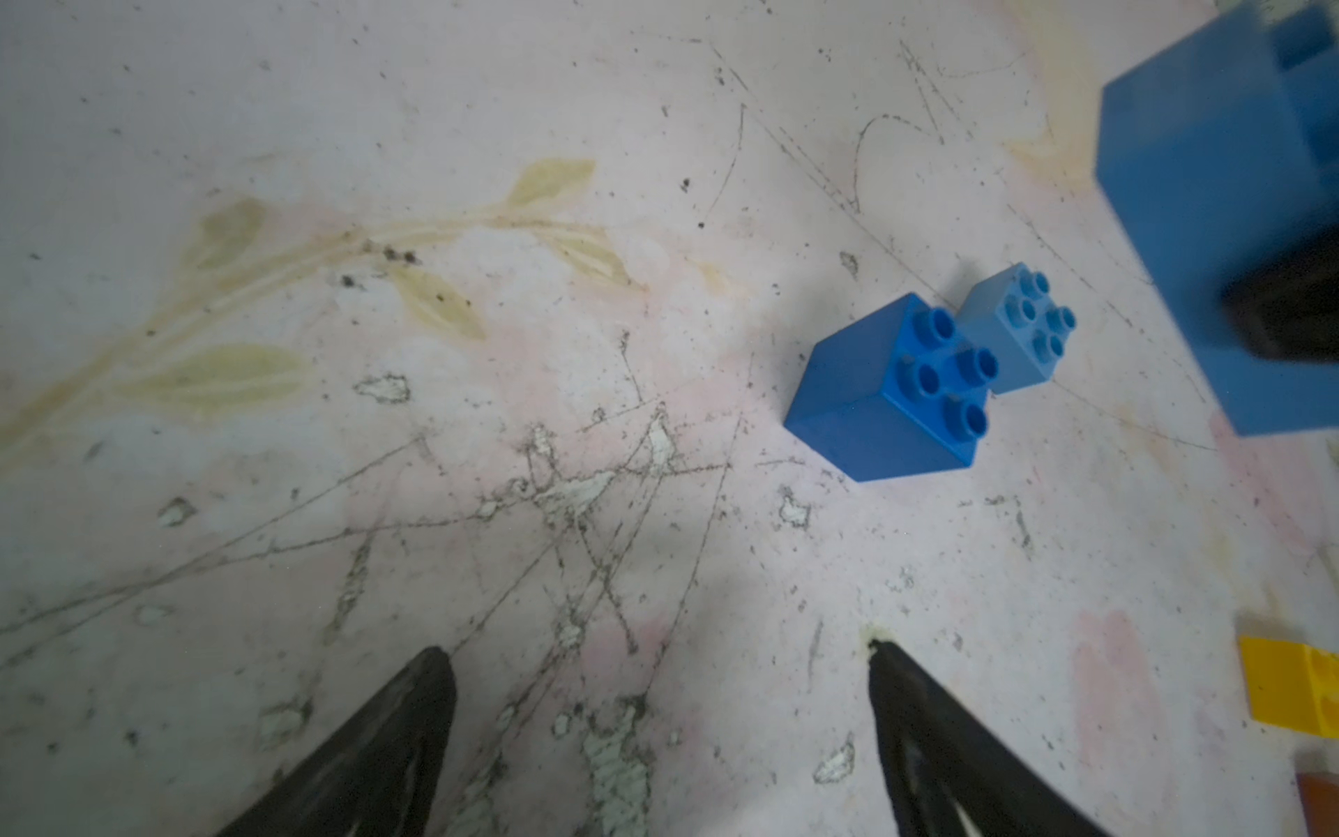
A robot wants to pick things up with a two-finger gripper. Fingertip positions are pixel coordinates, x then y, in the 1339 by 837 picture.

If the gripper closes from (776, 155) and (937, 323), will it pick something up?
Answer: No

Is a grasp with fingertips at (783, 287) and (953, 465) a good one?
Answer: Yes

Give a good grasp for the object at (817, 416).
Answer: [[849, 269], [880, 559]]

